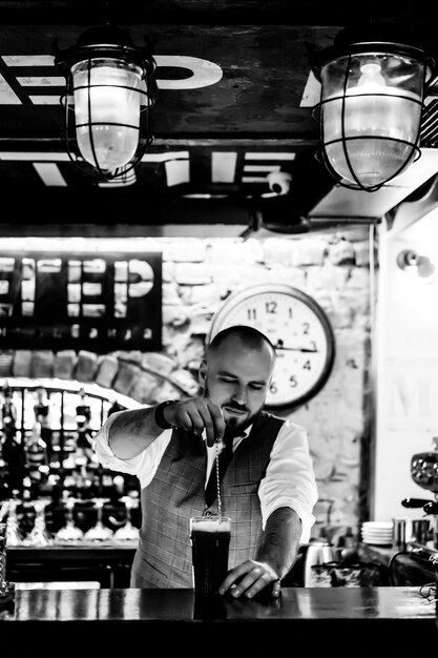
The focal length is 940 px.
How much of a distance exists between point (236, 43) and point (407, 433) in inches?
129

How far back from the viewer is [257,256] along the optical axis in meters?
6.00

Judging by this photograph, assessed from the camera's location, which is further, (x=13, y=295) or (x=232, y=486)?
(x=13, y=295)

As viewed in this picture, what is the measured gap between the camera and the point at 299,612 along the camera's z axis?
2.61 metres

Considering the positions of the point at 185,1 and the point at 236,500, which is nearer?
the point at 185,1

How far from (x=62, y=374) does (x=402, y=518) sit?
2.24m

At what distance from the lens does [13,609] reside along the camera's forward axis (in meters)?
2.62

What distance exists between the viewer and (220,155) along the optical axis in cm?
498

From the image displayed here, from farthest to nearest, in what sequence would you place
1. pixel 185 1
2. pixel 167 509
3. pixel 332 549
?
1. pixel 332 549
2. pixel 167 509
3. pixel 185 1

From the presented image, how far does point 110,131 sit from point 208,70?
0.84 meters

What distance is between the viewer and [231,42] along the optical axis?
10.4 feet

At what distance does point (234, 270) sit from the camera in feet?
19.6

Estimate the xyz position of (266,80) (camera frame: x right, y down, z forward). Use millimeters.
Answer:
(181, -954, 3621)

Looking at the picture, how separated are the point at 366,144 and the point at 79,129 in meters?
0.86

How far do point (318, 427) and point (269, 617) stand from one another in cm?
347

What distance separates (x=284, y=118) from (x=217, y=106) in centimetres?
33

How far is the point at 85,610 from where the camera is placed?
261 centimetres

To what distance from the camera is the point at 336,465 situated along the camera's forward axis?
597cm

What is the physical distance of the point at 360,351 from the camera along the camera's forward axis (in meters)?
5.99

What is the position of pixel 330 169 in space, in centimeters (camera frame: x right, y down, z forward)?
(34, -49, 291)

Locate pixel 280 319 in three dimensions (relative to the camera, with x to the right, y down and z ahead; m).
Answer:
(0.39, -0.06, 5.89)

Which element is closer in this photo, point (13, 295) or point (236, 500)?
point (236, 500)

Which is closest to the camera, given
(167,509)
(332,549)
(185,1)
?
(185,1)
